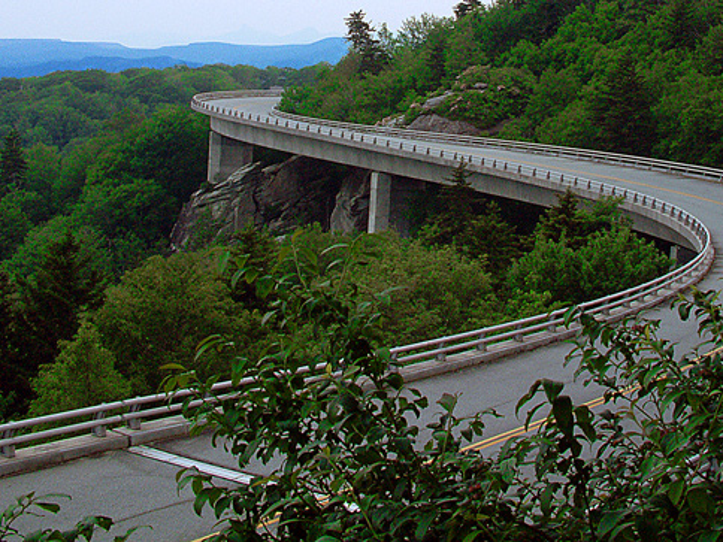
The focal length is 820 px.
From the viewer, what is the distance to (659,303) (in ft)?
75.6

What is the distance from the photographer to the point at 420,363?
56.1ft

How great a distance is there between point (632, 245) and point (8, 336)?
2623 cm

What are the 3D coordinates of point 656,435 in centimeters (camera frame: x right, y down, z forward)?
(92, 51, 246)

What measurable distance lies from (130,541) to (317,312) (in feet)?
24.3

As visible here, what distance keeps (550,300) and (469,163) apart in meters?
23.9

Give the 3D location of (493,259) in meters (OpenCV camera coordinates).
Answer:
(6.18, -0.56, 37.76)

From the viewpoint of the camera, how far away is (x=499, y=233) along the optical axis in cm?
3896

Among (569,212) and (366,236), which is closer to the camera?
(366,236)

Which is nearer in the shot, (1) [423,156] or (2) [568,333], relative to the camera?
(2) [568,333]

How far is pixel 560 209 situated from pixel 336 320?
109ft

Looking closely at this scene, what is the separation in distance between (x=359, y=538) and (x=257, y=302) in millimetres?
36733

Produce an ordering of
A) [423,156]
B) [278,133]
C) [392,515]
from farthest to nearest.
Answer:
[278,133] → [423,156] → [392,515]

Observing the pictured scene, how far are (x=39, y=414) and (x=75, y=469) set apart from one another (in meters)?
10.1

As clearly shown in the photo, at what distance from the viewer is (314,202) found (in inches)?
2926

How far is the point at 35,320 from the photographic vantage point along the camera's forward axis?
36.0m

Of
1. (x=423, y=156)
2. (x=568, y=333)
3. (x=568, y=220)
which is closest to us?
(x=568, y=333)

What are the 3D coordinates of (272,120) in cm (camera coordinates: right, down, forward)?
(-768, -1324, 7303)

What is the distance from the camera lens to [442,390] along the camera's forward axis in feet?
51.7

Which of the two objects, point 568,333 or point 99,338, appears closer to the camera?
point 568,333

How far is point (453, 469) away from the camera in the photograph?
2767mm

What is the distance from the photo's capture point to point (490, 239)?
38.4 m

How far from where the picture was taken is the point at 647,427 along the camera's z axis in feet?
9.21
